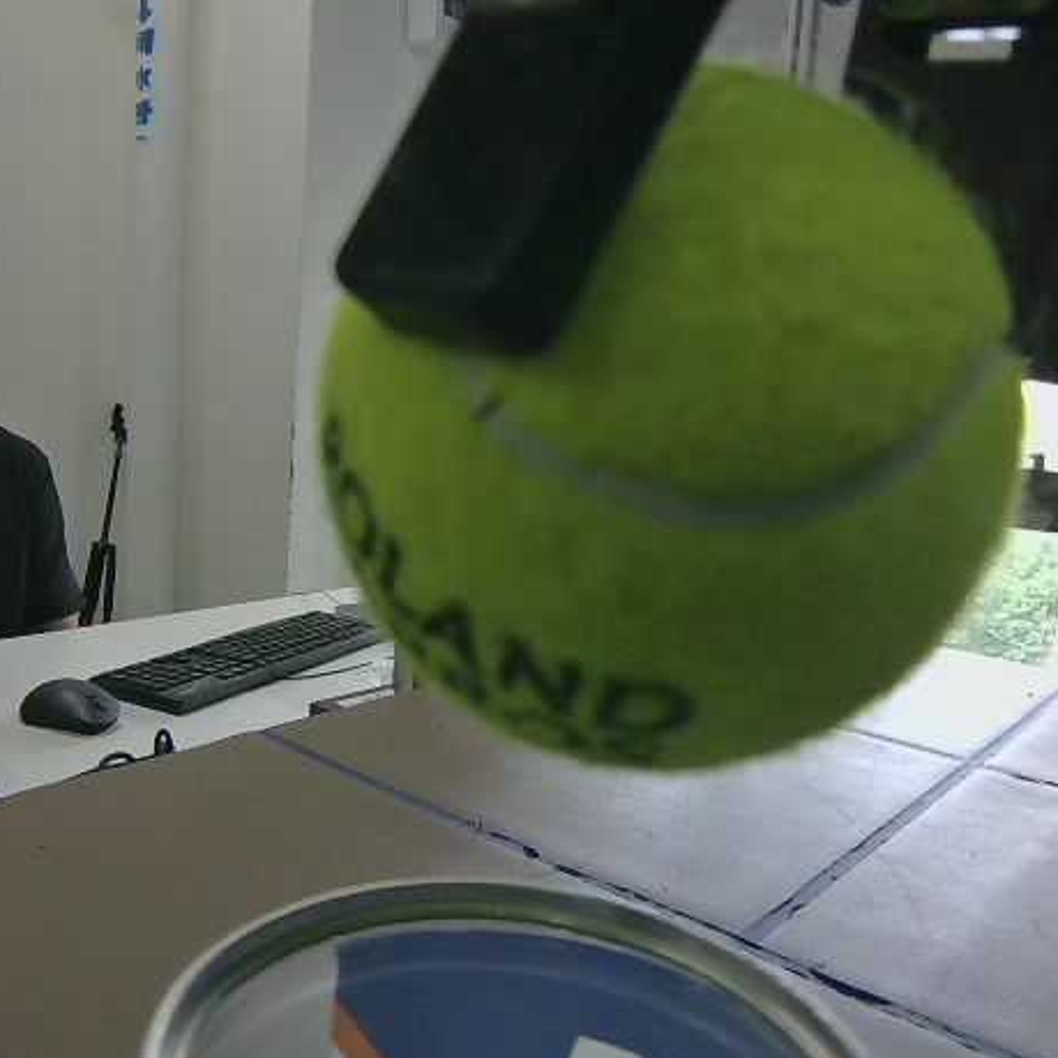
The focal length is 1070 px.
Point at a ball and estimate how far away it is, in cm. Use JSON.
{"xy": [669, 538], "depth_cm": 8.4}
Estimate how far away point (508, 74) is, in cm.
8.2
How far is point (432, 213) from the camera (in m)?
0.08
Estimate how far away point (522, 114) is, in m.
0.08
